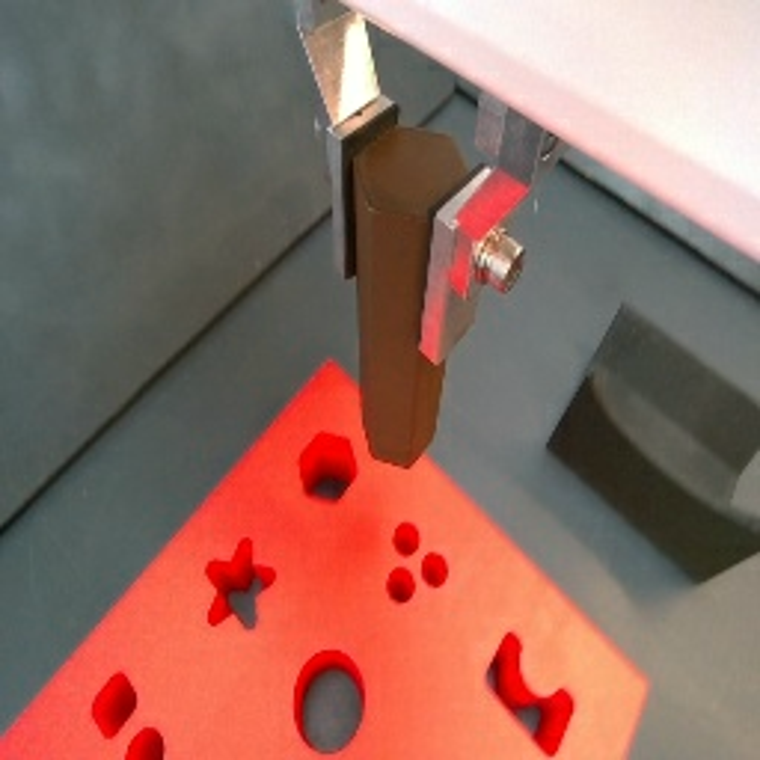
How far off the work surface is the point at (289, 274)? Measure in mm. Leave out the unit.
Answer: 0
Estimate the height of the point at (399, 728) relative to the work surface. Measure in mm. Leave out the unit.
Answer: 49
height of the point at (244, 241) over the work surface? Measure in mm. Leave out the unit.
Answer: 24
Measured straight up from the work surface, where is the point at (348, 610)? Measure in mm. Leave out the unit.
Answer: 49
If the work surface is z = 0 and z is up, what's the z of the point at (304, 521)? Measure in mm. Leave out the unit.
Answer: 49
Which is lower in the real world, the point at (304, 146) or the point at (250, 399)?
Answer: point at (250, 399)
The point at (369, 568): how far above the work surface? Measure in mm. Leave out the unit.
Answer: 49
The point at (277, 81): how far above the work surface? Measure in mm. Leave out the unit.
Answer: 77
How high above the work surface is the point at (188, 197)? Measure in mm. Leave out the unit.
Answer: 59
